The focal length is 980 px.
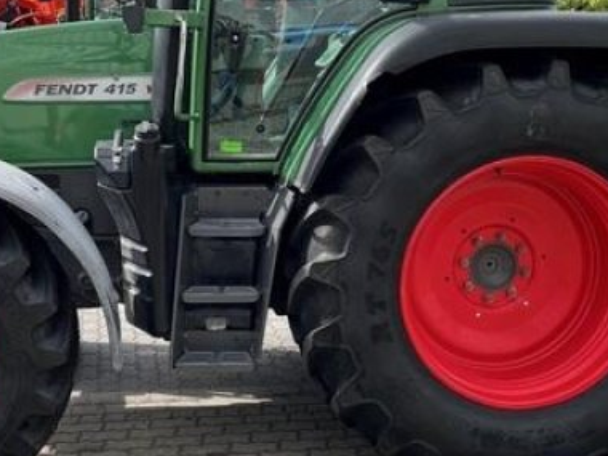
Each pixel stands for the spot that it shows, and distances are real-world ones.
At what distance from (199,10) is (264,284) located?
1023 millimetres

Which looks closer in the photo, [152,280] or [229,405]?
[152,280]

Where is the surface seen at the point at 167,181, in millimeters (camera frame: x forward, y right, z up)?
(3663, -513, 174)

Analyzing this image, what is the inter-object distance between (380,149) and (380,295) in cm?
49

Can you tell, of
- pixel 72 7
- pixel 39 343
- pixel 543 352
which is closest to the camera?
pixel 39 343

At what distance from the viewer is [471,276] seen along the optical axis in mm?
3690

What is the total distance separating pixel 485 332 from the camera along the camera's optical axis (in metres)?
3.73

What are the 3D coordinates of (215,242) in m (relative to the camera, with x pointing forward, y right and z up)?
(3.66, -0.33, -0.05)

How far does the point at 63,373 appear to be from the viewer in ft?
10.8

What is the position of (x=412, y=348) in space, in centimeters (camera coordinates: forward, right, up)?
(343, 37, -41)

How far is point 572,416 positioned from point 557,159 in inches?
36.0

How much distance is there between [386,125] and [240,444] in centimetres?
145

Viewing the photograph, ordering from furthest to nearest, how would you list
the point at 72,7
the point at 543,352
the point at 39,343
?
the point at 72,7 → the point at 543,352 → the point at 39,343

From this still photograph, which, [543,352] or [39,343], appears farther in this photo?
[543,352]

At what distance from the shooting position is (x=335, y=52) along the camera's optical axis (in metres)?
3.65

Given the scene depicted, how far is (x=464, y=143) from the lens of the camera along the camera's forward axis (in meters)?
3.32

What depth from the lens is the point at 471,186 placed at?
353 centimetres

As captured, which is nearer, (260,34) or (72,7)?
(260,34)

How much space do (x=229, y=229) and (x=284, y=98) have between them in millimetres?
538

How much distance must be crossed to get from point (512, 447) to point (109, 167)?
5.83ft

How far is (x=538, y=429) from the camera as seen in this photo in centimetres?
354

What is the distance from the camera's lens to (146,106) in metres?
3.94

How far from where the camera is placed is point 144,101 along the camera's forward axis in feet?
12.9
